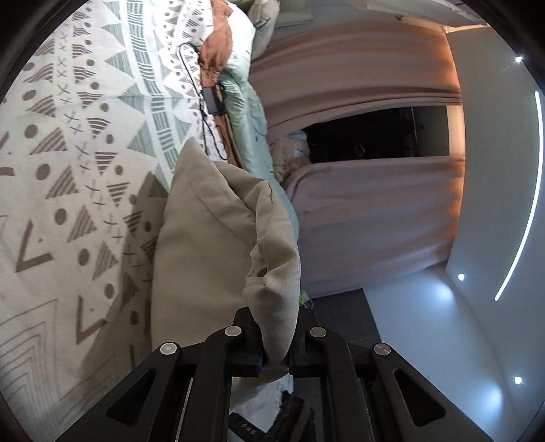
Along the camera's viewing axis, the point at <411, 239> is one hundred eighty-two centimetres out.
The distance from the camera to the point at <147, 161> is twenty-six centimetres.
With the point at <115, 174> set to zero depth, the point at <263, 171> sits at ninety-seven centimetres.
